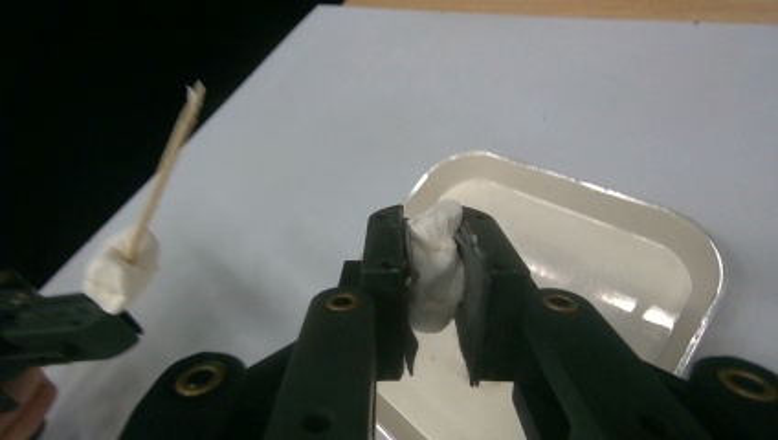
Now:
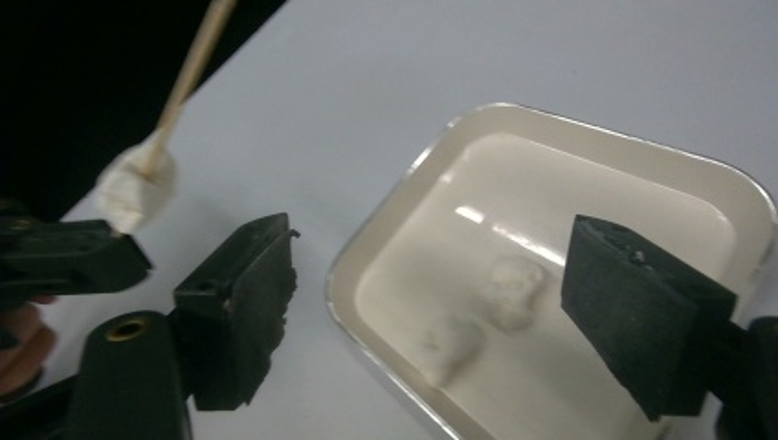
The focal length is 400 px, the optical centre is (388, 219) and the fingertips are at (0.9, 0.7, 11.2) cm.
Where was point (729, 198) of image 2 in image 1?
[682, 244]
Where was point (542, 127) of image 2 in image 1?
[513, 174]
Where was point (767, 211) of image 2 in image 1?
[714, 257]
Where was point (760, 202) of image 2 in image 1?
[708, 248]
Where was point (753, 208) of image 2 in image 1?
[702, 253]
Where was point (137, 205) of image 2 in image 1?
[120, 289]
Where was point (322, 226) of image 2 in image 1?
[310, 270]
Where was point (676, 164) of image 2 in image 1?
[633, 211]
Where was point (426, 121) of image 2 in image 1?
[409, 166]
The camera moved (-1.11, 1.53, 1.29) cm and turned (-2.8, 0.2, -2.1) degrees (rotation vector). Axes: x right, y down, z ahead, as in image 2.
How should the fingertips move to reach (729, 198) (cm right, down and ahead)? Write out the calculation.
Match in image 1: (682, 244)
Lens distortion: small
Corrected for the turn = (682, 244) rotated by (2.8, -0.2, 2.1) degrees = (678, 235)
Disparity in x = 678 - 729 = -51 px
Pixels from centre = 678 - 388 = 290 px
Depth = (focal length * move right - pixels from centre * move ahead) / disparity = (400 * (-1.11) - 290 * 1.29) / (-51) = (-444 - 374.1) / (-51) = -818.1 / (-51) = 16.0 cm
Right of the camera: about 13.8 cm
Down from the camera: about -0.8 cm
Offset = (right, down, depth) - fingertips = (13.8, -0.8, 16.0) - (0.9, 0.7, 11.2) = (12.9, -1.5, 4.8) cm
Between the fingers? no
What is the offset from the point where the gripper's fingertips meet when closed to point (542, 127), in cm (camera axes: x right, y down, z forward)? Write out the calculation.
Match in image 1: (513, 174)
Lens distortion: small
Corrected for the turn = (513, 174) rotated by (2.8, -0.2, 2.1) degrees = (514, 159)
Disparity in y = 159 - 127 = 32 px
Pixels from centre = 159 - 219 = -60 px
Depth = (focal length * move down - pixels from centre * move ahead) / disparity = (400 * 1.53 - (-60) * 1.29) / 32 = (612 - (-77.4)) / 32 = 689.4 / 32 = 21.5 cm
Right of the camera = (x - centre x) * depth / focal length = (542 - 388) * 21.5 / 400 = 8.3 cm
Down from the camera = (y - centre y) * depth / focal length = (127 - 219) * 21.5 / 400 = -4.9 cm
Offset = (right, down, depth) - fingertips = (8.3, -4.9, 21.5) - (0.9, 0.7, 11.2) = (7.4, -5.6, 10.3) cm
Between the fingers? no
